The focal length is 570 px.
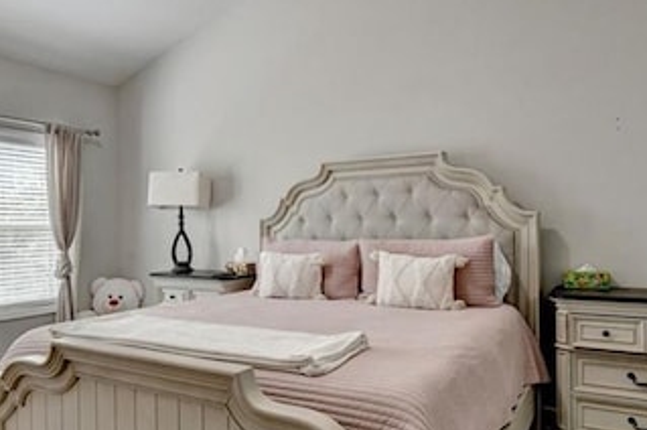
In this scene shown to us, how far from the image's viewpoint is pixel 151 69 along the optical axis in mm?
4717

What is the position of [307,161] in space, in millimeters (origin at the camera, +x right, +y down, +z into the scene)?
(-130, -375, 4004)

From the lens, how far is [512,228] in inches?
129

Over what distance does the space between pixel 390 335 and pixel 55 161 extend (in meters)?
3.20

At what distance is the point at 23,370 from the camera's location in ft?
6.40

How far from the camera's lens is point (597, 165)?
322 centimetres

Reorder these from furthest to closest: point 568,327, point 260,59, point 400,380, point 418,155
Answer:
point 260,59
point 418,155
point 568,327
point 400,380

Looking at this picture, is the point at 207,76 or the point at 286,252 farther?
the point at 207,76

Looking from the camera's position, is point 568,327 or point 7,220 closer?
point 568,327

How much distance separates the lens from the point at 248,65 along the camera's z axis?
423cm

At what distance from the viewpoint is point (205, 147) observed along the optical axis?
442 cm

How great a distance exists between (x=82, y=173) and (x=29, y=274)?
92 centimetres

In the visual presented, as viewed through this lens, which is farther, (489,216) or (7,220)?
(7,220)

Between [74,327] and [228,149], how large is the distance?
95.6 inches

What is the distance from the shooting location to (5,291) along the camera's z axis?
13.1 ft

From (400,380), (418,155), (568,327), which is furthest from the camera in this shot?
(418,155)

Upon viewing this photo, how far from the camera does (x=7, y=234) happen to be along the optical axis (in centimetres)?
402

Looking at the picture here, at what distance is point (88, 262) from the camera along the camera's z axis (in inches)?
180

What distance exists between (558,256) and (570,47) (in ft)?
3.80

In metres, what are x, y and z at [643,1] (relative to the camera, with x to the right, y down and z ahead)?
(1.66, -1.12, 3.15)

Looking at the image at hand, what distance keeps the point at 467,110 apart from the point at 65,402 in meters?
2.72

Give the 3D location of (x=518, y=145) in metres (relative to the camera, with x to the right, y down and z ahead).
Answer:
(1.11, -0.40, 3.40)

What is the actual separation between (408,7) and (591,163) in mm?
1457
